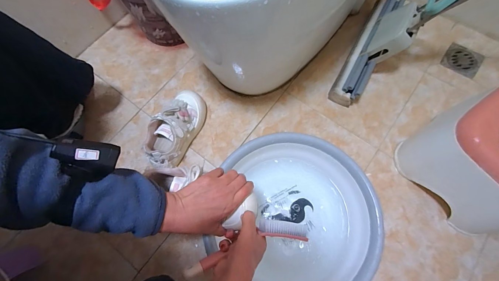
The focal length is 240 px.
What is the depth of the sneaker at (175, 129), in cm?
62.5
